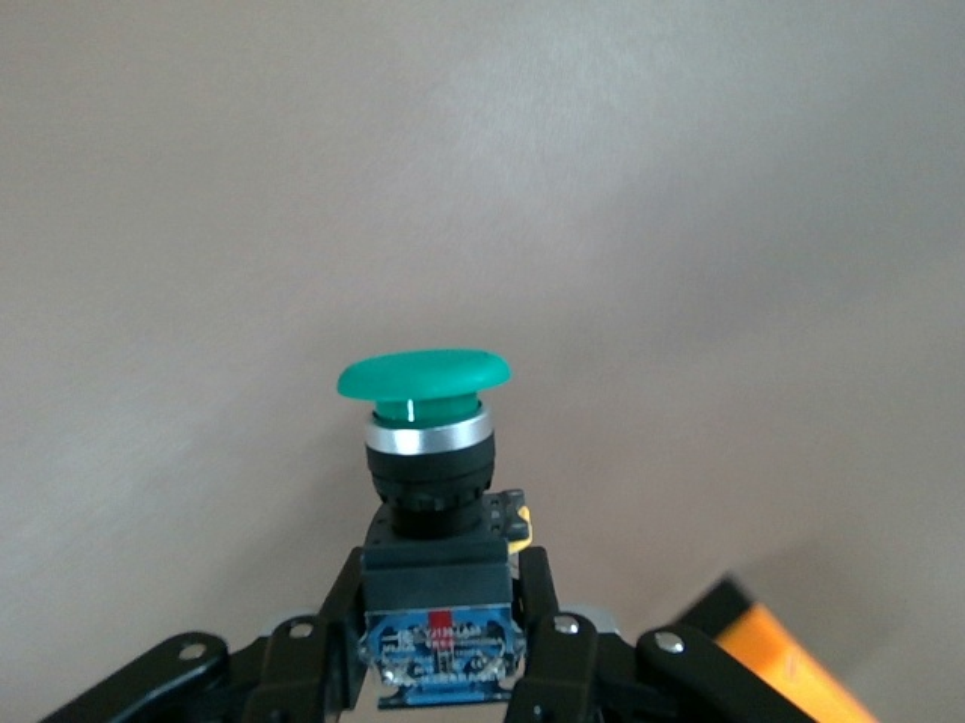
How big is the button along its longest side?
3.5 cm

